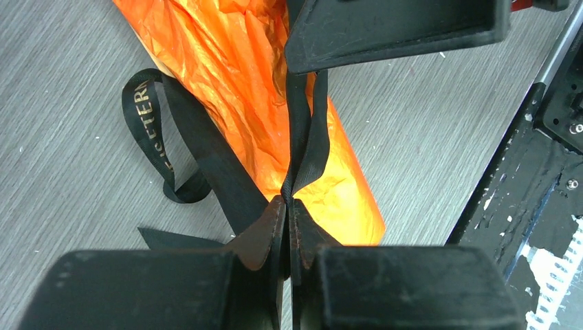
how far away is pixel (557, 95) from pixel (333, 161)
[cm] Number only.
24.5
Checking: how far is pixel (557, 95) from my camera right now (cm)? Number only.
28.4
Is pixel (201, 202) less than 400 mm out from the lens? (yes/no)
Yes
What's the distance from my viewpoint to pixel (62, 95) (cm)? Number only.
22.7
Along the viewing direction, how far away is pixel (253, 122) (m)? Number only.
0.200
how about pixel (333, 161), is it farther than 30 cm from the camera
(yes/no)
No
